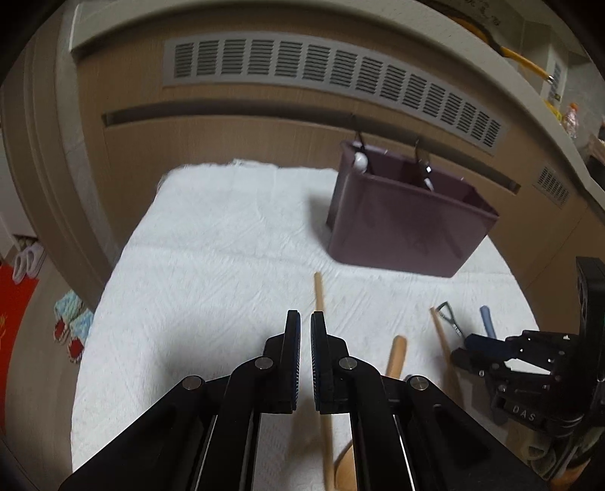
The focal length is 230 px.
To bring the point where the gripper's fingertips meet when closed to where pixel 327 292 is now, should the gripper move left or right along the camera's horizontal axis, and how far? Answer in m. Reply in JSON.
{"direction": "right", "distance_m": 0.023}

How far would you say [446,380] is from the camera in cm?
16.5

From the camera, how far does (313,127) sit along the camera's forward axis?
1.009ft

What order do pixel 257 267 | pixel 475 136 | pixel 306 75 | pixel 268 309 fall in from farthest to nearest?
pixel 475 136, pixel 306 75, pixel 257 267, pixel 268 309

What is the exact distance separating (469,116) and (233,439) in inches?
18.38

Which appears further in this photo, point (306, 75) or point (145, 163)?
point (145, 163)

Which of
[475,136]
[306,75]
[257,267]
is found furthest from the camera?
[475,136]

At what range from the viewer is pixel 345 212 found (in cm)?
20.4

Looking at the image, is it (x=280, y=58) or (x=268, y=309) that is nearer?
(x=268, y=309)

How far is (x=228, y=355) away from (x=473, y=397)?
23.5 cm

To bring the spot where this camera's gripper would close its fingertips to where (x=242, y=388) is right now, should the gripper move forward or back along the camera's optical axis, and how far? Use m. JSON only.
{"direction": "back", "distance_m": 0.072}

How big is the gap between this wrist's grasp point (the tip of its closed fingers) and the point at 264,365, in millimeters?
62

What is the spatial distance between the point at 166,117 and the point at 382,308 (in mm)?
402

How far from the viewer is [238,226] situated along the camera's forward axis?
0.253m

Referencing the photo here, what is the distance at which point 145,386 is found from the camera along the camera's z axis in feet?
0.404

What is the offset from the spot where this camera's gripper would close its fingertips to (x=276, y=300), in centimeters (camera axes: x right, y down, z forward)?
(-2.3, 0.5, 7.0)

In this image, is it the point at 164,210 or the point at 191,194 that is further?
the point at 191,194

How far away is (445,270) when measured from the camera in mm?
249

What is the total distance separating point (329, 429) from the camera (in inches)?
5.16

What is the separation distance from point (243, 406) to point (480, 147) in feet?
1.613

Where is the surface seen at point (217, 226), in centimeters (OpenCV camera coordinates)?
(-9.6, -3.3, 24.8)

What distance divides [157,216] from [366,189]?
0.787 ft

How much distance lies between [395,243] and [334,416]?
0.167m

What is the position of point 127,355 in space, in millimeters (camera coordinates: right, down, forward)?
(-142, 81, 135)

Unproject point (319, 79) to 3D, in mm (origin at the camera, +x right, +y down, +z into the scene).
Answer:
(22, -240, 250)

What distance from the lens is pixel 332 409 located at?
0.199 ft

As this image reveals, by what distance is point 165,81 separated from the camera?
8.75 inches
